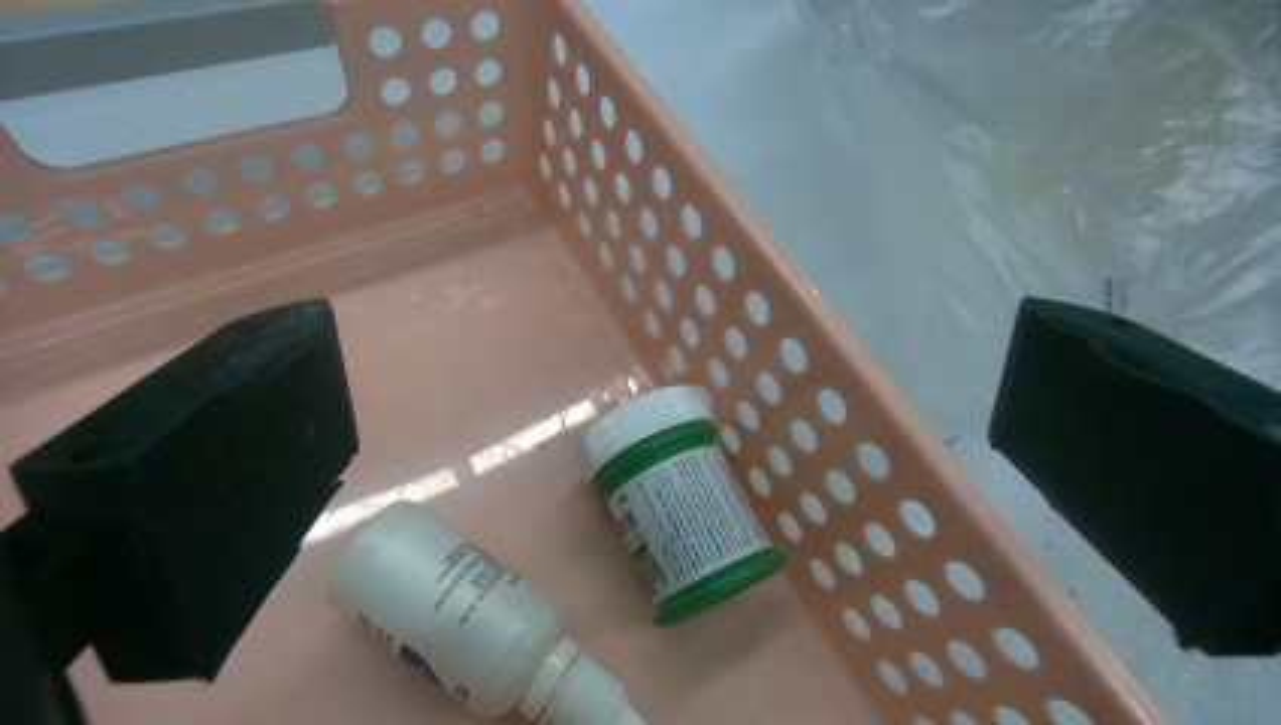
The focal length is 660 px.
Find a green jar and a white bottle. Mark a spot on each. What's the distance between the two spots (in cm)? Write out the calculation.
Green jar: at (684, 502), depth ~ 16.7 cm
White bottle: at (454, 614), depth ~ 15.0 cm
Gap across the image ~ 5.8 cm
Depth gap = 16.7 - 15.0 = 1.7 cm
Total distance = sqrt(gap across the image**2 + depth gap**2) = sqrt(5.8**2 + 1.7**2) = 6.0 cm
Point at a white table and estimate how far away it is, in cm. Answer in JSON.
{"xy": [844, 167], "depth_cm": 28.9}
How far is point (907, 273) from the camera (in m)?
0.265
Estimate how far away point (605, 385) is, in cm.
22.0
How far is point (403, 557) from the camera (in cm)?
15.5
